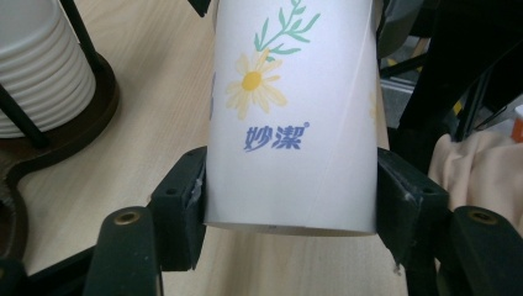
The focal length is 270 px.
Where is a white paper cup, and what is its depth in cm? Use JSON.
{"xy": [291, 153], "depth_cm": 6.0}
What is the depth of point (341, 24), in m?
0.07
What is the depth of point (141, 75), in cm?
20.3
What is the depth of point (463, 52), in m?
0.32
